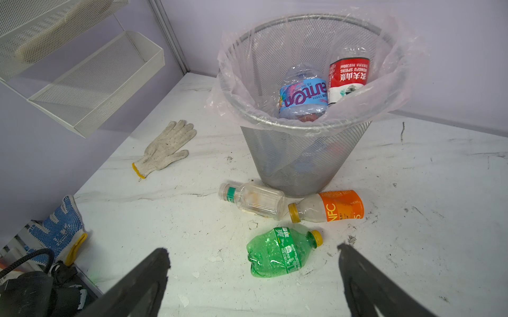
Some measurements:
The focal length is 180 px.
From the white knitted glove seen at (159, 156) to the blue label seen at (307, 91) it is 47.7 cm.
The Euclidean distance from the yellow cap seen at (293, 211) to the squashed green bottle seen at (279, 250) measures 7.9 cm.
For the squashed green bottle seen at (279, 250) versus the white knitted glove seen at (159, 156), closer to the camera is the squashed green bottle.
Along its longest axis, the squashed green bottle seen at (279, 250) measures 15.4 cm.
